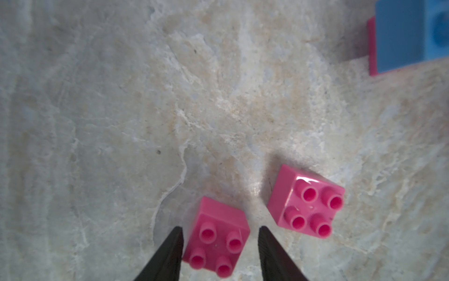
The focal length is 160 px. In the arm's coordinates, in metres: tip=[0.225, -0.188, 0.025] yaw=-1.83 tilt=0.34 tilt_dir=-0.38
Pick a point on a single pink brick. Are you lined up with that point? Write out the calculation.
Single pink brick: pixel (215, 241)
Where the gripper would land: (221, 232)
Gap right in the image ≈ -0.003 m
Gap up in the image ≈ 0.000 m
Image right, in the arm's axes = (cos(yaw), sin(yaw)) = (cos(-1.83), sin(-1.83)) = (-0.256, -0.967)
Image up, in the arm's axes = (-sin(yaw), cos(yaw)) = (0.967, -0.256)
Move = gap right × image right + gap up × image up = -0.003 × (-0.256, -0.967) + 0.000 × (0.967, -0.256) = (0.001, 0.003) m
Goal = tip + move = (0.225, -0.188) + (0.001, 0.003) = (0.226, -0.185) m
Distance to move = √(0.001² + 0.003²) = 0.003 m
Lined up (within 0.02 m)? 0.003 < 0.02, so yes
